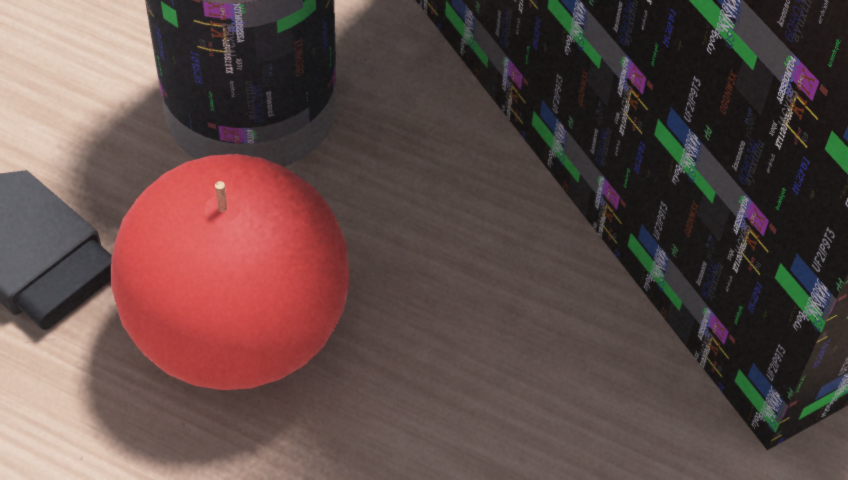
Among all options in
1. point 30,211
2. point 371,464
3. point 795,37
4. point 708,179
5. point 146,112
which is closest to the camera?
point 795,37

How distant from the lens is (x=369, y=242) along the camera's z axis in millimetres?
479

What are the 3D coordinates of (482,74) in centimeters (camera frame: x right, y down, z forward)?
(1.9, -5.4, 51.0)

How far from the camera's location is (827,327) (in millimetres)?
388

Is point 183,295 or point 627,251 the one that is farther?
point 627,251

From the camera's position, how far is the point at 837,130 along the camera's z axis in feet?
1.137

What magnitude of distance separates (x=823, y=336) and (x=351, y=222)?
0.155 m

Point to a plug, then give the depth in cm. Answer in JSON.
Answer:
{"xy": [45, 252], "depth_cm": 46.0}

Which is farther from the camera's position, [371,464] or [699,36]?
[371,464]

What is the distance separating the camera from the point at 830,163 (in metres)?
0.354

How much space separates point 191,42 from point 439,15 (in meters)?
0.106

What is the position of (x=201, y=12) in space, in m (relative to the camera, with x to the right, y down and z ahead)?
(-0.062, -0.063, 0.433)

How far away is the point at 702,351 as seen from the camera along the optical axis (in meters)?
0.451

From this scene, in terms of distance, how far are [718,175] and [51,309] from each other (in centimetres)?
19.3

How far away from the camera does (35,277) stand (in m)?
0.455

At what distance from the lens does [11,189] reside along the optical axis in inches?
18.59

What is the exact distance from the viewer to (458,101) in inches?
20.14

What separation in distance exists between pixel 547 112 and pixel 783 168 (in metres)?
0.118
